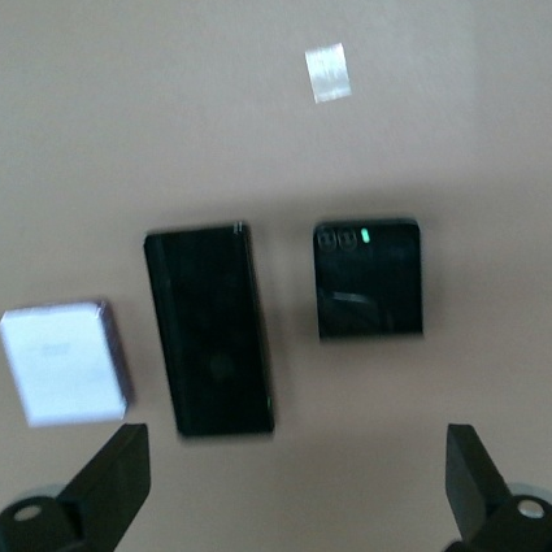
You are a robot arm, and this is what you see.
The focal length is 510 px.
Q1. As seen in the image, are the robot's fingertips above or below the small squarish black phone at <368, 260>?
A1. In the image, the robot's fingertips are below the small squarish black phone at <368, 260>.

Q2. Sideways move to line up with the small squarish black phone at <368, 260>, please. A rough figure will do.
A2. Around 35mm right.

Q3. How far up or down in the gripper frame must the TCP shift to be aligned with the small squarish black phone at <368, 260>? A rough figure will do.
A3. Just 38mm up.

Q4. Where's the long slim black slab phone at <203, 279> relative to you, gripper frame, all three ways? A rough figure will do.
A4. Estimate: 76mm left, 24mm up and 179mm forward.

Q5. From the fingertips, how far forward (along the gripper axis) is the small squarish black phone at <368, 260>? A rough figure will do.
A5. That'd be 166mm.

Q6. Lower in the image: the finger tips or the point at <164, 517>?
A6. In the image, the point at <164, 517> appears lower than the finger tips.

